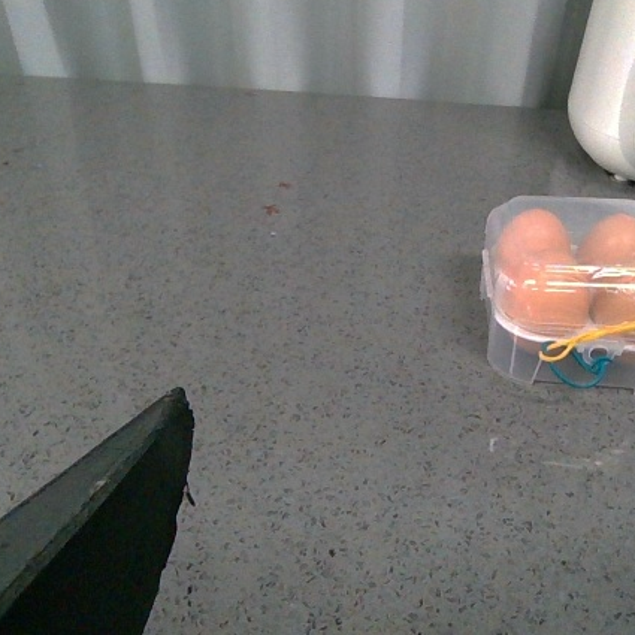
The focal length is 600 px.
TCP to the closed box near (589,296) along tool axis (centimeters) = 16.6
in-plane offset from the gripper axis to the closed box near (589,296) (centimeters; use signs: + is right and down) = (9.1, 7.8)
